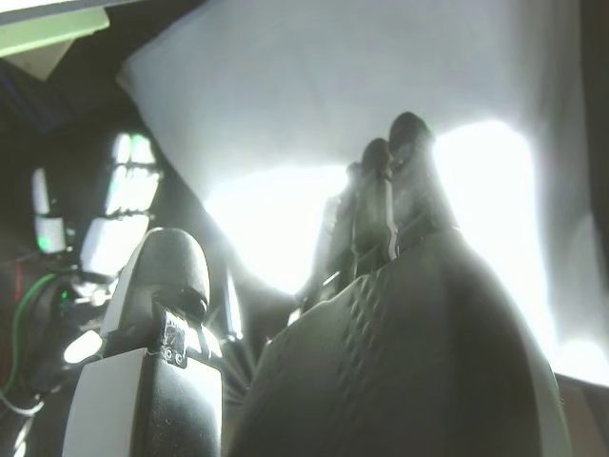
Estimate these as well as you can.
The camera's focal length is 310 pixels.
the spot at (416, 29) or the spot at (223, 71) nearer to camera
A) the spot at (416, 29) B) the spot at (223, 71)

A) the spot at (416, 29)

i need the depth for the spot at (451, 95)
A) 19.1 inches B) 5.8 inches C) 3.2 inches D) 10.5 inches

D) 10.5 inches

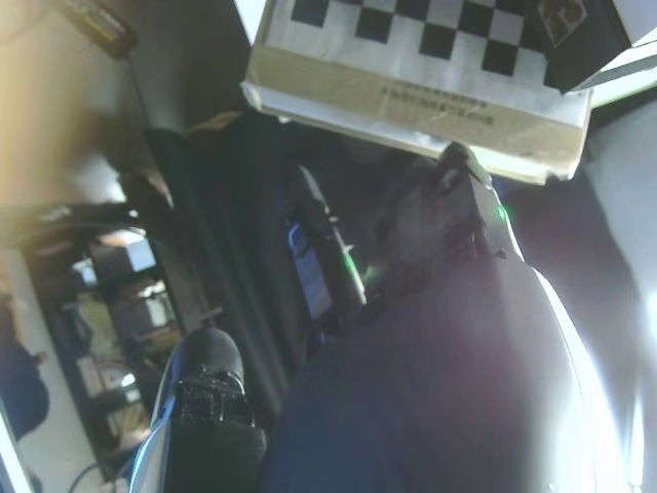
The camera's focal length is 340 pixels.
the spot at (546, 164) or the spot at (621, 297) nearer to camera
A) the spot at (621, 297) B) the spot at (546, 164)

B) the spot at (546, 164)

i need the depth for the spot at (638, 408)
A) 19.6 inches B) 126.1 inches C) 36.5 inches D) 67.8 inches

A) 19.6 inches

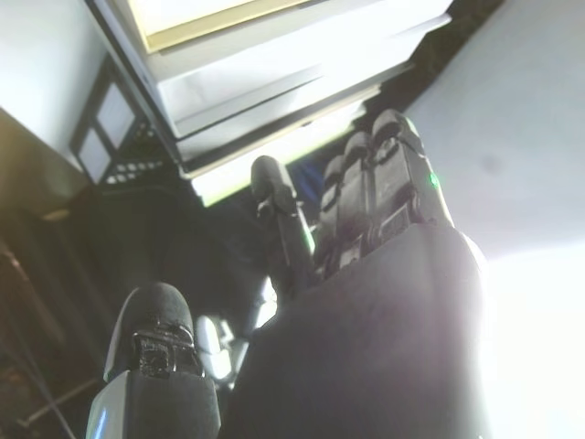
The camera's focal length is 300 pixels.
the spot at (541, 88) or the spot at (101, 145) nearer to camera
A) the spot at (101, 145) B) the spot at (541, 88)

A) the spot at (101, 145)

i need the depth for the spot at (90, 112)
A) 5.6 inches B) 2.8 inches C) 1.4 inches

A) 5.6 inches

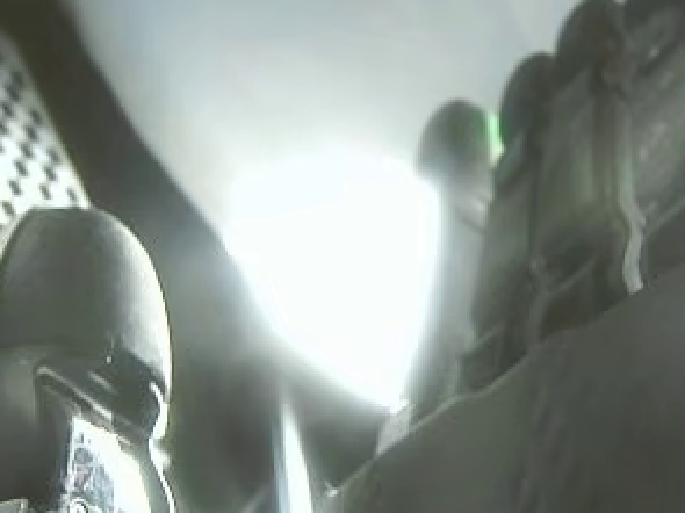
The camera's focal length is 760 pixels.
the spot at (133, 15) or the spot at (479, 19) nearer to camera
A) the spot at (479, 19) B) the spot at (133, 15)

A) the spot at (479, 19)

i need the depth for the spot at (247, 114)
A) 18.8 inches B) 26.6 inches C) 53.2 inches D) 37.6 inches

A) 18.8 inches

